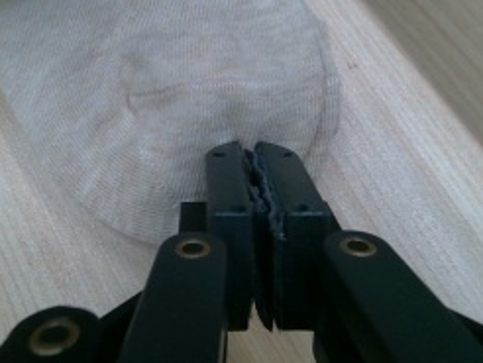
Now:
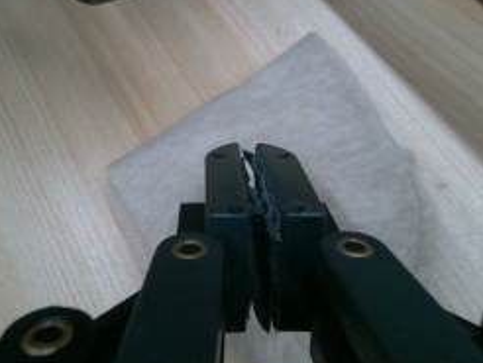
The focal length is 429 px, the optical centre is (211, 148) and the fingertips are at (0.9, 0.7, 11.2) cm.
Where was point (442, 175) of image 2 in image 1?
[354, 54]
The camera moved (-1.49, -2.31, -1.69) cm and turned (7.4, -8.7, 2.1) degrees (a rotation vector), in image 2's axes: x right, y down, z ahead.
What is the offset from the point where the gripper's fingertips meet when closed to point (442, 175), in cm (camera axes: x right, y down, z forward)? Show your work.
Match in image 1: (354, 54)
Lens distortion: small
With the camera's turn undone = (354, 54) rotated by (-7.4, 8.7, -2.1) degrees = (424, 100)
Shift in y = 100 - 175 = -75 px
Pixels from centre = 100 - 148 = -48 px
Depth = (focal length * move down - pixels from centre * move ahead) / shift = (429 * (-2.31) - (-48) * (-1.69)) / (-75) = (-990.99 - 81.12) / (-75) = -1072.11 / (-75) = 14.3 cm
Right of the camera = (x - centre x) * depth / focal length = (442 - 211) * 14.3 / 429 = 7.7 cm
Down from the camera = (y - centre y) * depth / focal length = (175 - 148) * 14.3 / 429 = 0.9 cm
From the fingertips = (right, down, depth) - fingertips = (7.7, 0.9, 14.3) - (0.9, 0.7, 11.2) = (6.8, 0.2, 3.1) cm
If I closed now, would that point be between the fingertips? no
